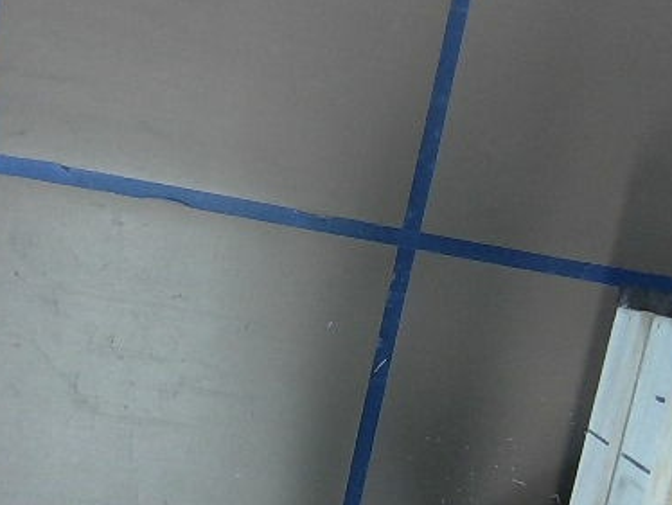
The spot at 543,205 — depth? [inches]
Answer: 18 inches
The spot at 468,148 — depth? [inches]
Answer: 18 inches
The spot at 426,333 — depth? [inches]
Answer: 18 inches
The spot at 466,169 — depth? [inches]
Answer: 18 inches
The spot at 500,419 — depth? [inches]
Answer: 19 inches
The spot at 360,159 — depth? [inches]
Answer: 18 inches
